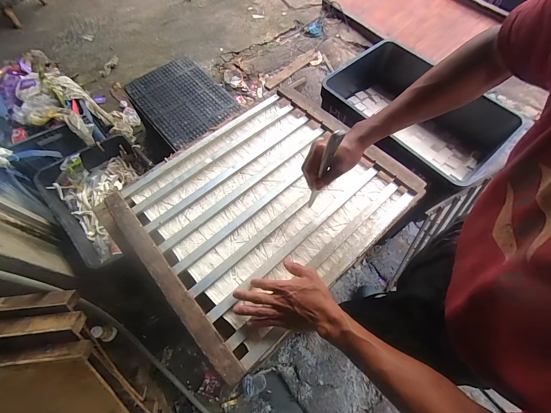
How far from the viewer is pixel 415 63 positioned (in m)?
1.218

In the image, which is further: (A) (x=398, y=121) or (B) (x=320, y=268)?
(B) (x=320, y=268)

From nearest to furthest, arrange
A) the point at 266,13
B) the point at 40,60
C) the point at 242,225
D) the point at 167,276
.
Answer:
1. the point at 167,276
2. the point at 242,225
3. the point at 40,60
4. the point at 266,13

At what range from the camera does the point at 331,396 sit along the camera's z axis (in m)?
1.100

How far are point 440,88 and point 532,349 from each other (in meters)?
0.368

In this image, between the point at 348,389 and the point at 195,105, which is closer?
the point at 348,389

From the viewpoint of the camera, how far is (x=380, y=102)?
1216 millimetres

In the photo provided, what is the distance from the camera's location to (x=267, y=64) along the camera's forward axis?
2.011 metres

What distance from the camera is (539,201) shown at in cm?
24.0

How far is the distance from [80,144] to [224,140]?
42.63 inches

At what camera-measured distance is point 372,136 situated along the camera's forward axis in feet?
1.550

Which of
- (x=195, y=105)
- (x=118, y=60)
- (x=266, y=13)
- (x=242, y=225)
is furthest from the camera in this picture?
(x=266, y=13)

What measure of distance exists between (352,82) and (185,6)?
6.329ft

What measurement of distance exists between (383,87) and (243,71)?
3.753ft

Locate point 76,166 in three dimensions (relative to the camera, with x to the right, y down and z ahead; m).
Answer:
(-0.942, -0.187, 1.268)

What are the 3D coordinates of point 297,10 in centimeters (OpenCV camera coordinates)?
(18.6, -166.8, 228.0)

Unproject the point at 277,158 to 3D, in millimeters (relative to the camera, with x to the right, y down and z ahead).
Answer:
(5, -123, 685)

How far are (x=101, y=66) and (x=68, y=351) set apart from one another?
6.926 feet

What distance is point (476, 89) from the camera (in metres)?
0.417

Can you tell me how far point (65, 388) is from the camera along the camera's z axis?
71.6 cm

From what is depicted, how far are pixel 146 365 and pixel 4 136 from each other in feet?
4.215

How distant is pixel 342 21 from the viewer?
7.164ft

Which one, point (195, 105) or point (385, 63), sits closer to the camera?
point (385, 63)
